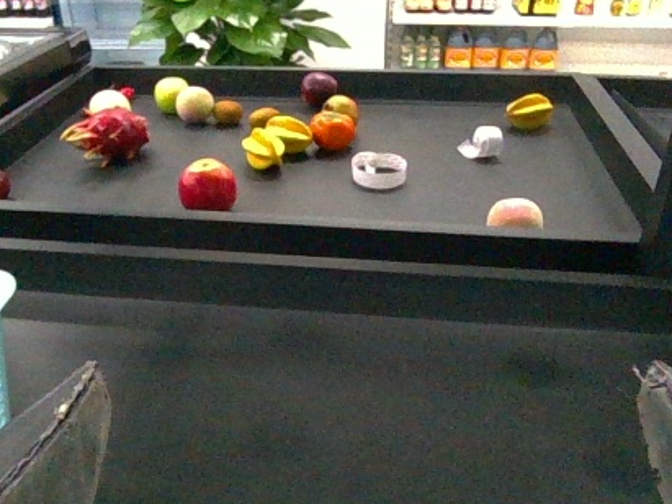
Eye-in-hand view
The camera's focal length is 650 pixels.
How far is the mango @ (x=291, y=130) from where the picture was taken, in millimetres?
1225 mm
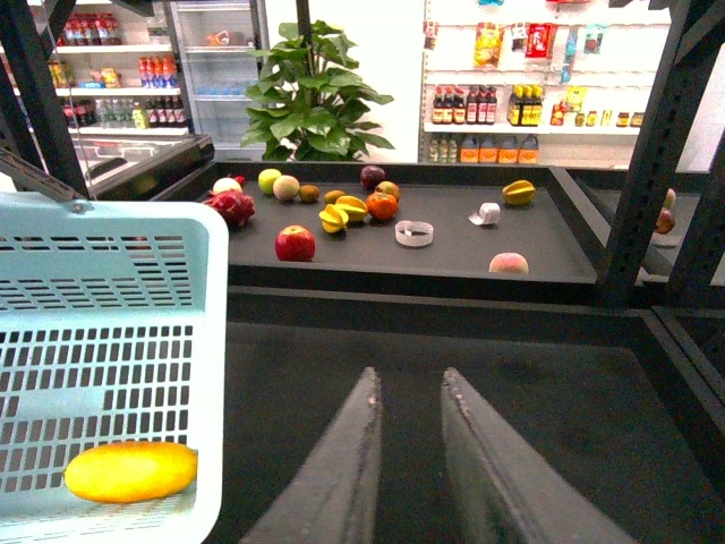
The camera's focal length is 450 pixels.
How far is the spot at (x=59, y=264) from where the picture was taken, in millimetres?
451 mm
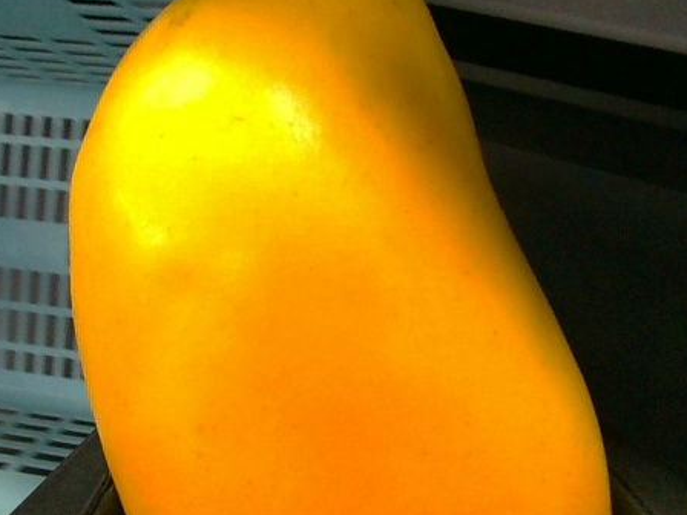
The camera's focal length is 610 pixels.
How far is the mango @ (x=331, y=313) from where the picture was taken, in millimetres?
62 mm
